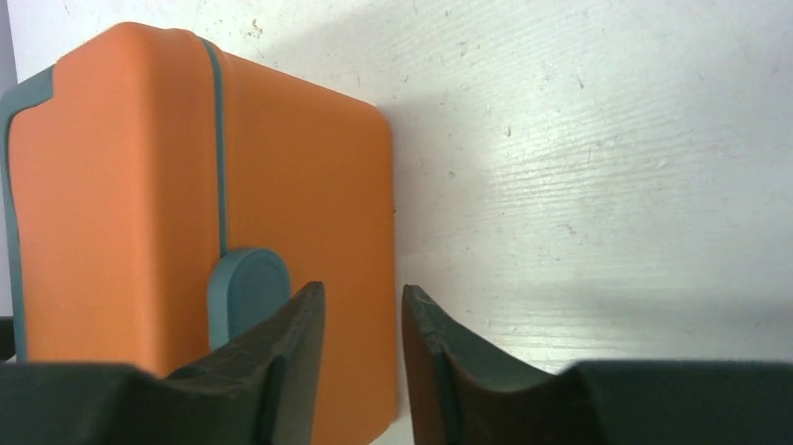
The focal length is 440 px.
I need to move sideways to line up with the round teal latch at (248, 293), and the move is 4 centimetres to the left.
